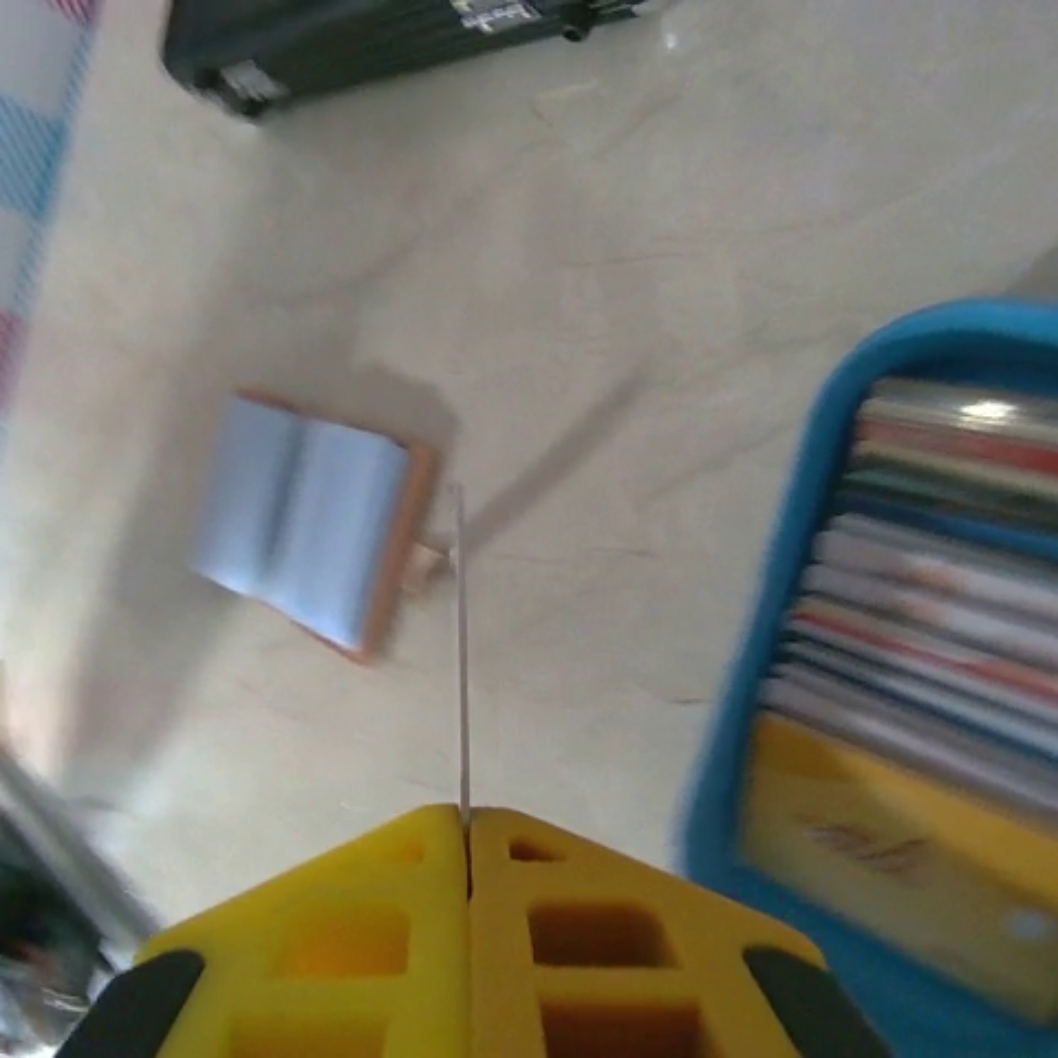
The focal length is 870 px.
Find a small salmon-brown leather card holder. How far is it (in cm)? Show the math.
Location: (309, 519)
Edges: (281, 611), (336, 423)
Size in pixels = √((336 - 281)² + (611 - 423)²) = 196 px
Real size ≈ 9.7 cm
Depth = focal length × real size / size in pixels = 870 × 9.7 / 196 = 43.1 cm
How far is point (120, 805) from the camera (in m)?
0.530
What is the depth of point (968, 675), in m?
0.216
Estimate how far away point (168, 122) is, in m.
0.595
